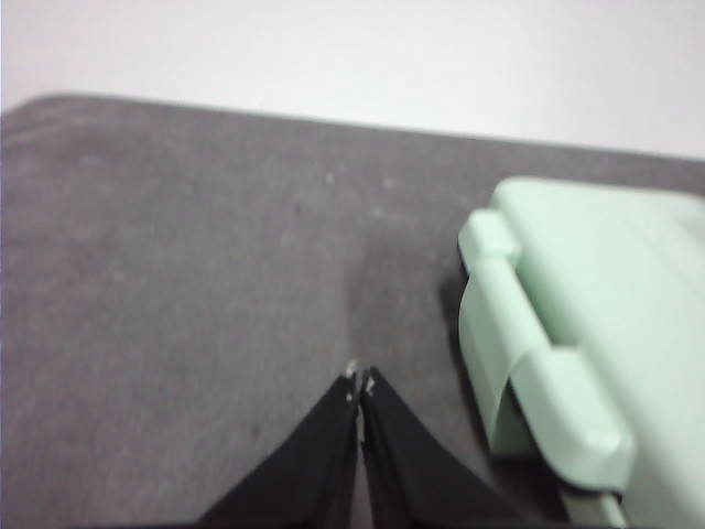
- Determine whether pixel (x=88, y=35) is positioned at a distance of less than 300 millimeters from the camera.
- No.
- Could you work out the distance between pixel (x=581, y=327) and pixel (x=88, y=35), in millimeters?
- Close to 686 millimeters.
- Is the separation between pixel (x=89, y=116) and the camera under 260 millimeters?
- No.
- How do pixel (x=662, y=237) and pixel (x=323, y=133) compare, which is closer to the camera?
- Looks like pixel (x=662, y=237).
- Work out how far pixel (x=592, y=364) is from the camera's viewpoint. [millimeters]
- That's 200 millimeters.
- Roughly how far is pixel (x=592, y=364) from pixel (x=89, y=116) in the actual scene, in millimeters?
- Roughly 618 millimeters in a straight line.
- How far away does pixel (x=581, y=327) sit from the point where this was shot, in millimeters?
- Its depth is about 216 millimeters.
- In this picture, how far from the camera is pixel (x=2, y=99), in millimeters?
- About 673 millimeters from the camera.
